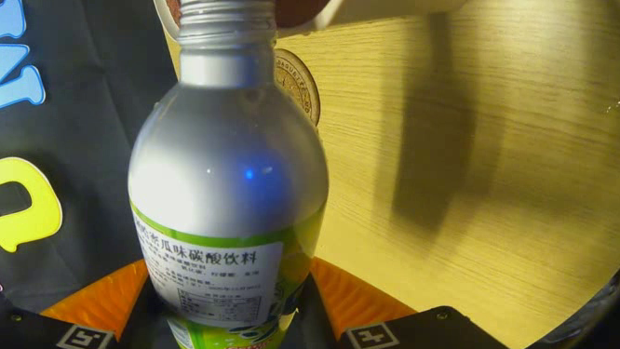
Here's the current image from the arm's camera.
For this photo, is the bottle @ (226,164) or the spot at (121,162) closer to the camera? The bottle @ (226,164)
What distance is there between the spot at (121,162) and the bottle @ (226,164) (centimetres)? 69.6cm
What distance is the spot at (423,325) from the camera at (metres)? 0.084m
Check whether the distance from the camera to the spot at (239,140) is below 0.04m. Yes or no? No
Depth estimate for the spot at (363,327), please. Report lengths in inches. 3.4in
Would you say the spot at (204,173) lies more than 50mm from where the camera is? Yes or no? Yes
